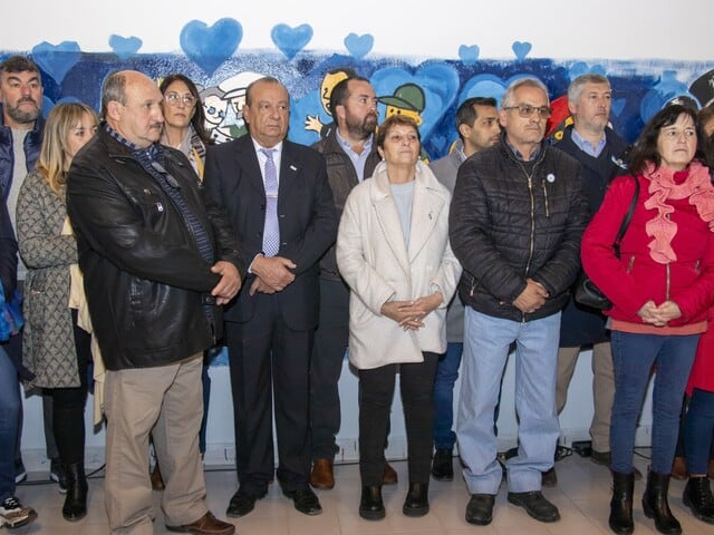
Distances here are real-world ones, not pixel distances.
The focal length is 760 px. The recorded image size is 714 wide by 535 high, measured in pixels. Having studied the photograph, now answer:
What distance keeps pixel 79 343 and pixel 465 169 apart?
1.82 metres

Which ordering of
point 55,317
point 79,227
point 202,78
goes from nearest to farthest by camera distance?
point 79,227
point 55,317
point 202,78

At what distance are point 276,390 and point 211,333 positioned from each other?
622mm

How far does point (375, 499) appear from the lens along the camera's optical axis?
3349 millimetres

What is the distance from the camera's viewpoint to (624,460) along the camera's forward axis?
3.19 metres

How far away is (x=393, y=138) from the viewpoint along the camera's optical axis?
323 cm

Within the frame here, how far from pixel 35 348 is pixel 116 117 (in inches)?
44.8

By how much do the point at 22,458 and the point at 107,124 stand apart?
203cm

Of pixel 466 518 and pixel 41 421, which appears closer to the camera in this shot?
pixel 466 518

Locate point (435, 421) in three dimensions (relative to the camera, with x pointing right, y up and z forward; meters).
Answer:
(0.39, -0.78, 3.82)

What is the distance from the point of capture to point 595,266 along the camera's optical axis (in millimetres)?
3110

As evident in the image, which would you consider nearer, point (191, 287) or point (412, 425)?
point (191, 287)

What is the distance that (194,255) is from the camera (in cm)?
276

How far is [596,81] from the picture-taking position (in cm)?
380

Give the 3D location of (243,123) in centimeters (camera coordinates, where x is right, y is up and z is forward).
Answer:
(-58, 74, 392)

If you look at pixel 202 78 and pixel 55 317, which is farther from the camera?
pixel 202 78

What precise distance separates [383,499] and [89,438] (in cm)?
158

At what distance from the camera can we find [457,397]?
4.21 metres

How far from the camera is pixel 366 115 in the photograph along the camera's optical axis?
3627mm

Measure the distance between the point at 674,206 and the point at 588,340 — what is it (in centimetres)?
96

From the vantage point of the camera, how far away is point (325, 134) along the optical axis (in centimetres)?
396

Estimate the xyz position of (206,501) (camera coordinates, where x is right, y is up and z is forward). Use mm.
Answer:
(-702, -1093, 3560)

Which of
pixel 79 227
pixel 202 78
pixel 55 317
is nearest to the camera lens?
pixel 79 227
